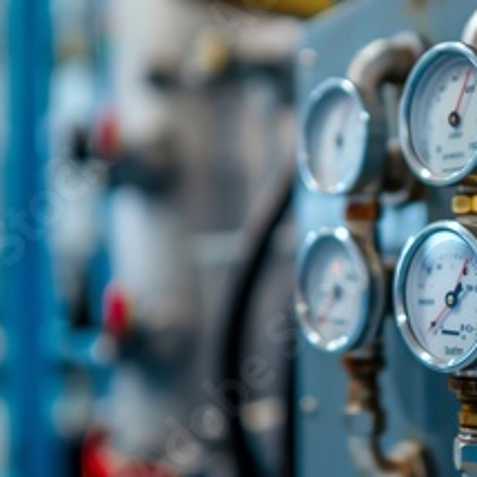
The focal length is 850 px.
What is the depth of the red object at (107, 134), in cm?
139.9
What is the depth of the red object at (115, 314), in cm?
134.1
